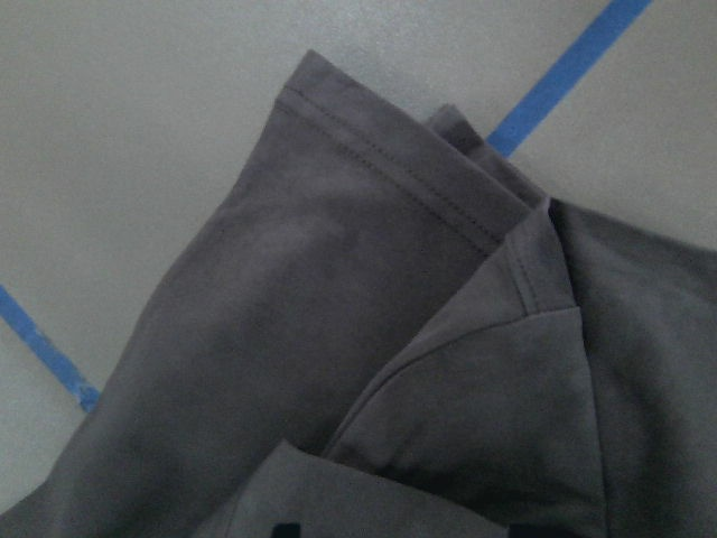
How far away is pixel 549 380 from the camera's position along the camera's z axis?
155 millimetres

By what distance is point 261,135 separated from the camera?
192 mm

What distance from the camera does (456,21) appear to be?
179mm

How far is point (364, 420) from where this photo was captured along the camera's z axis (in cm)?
17.2

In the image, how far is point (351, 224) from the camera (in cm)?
17.8

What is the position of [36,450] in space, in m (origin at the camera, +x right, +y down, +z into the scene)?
(-0.138, 0.078, 0.221)

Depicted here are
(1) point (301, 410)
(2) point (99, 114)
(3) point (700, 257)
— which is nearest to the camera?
(3) point (700, 257)

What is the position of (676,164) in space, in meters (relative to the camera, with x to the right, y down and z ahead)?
(0.100, -0.033, 0.164)

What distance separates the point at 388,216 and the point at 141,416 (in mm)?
113

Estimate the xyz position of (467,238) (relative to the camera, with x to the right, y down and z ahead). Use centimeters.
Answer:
(3.6, -1.0, 17.1)

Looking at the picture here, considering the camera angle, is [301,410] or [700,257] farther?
[301,410]

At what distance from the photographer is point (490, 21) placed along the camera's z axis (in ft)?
0.580

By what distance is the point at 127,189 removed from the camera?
0.689ft

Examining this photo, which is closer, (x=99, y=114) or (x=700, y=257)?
(x=700, y=257)

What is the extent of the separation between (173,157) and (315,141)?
0.062 metres

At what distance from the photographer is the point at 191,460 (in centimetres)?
18.7

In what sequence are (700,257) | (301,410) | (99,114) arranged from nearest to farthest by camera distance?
(700,257), (301,410), (99,114)

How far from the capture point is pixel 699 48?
0.531ft

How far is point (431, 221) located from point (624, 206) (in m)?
0.062

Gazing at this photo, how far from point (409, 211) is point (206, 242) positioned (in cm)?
7.8

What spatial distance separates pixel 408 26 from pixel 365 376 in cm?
12.4

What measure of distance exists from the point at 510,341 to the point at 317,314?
6.5 cm

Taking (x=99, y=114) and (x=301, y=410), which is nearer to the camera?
(x=301, y=410)
